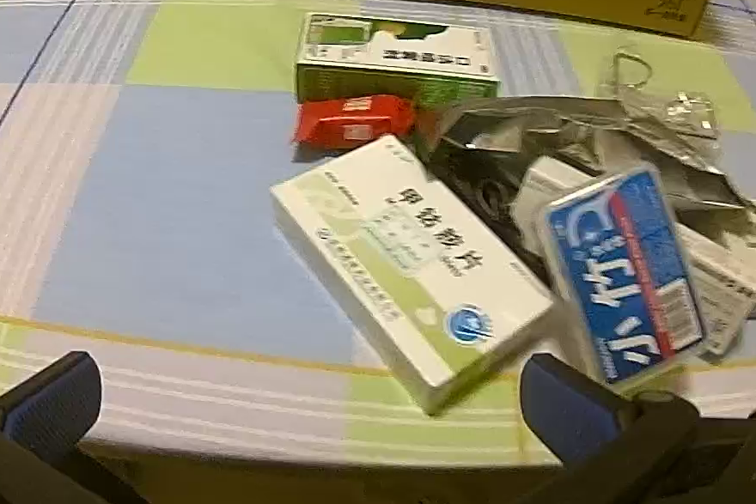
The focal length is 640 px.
Q1. I need to know which is nearer the camera, the white box seen at [417, 271] or the red snack packet seen at [341, 124].
A1. the white box

Q2. How wide is the white box seen at [417, 271] where the fingers would close on it?
A2. 6.9cm

Q3. What is the direct line distance between the red snack packet seen at [341, 124] and the white box seen at [417, 271]?
A3. 9.7cm

